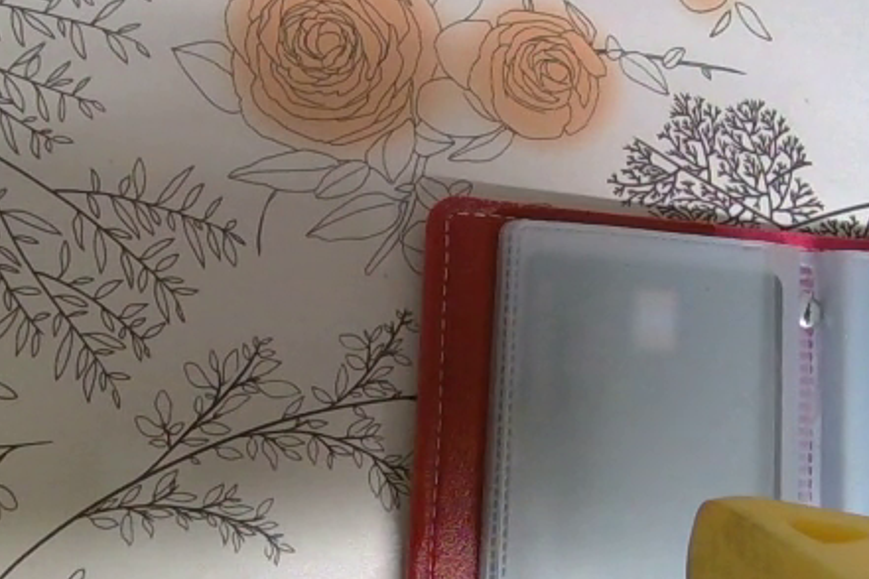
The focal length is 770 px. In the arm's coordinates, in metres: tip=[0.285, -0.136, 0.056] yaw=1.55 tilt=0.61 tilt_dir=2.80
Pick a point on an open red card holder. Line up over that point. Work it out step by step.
Open red card holder: at (448, 465)
Going straight down, the gripper lands at: (314, 473)
Error right in the picture ≈ 0.024 m
Error up in the picture ≈ 0.000 m
Picture right, in the arm's axes = (cos(yaw), sin(yaw)) = (cos(1.55), sin(1.55)) = (0.021, 1.000)
Picture up, in the arm's axes = (-sin(yaw), cos(yaw)) = (-1.000, 0.021)
Move = error right × picture right + error up × picture up = 0.024 × (0.021, 1.000) + 0.000 × (-1.000, 0.021) = (0.001, 0.024) m
Target = tip + move = (0.285, -0.136) + (0.001, 0.024) = (0.286, -0.112) m
Distance to move = √(0.001² + 0.024²) = 0.024 m
Already lined up (within 0.02 m)? 0.024 ≥ 0.02, so no
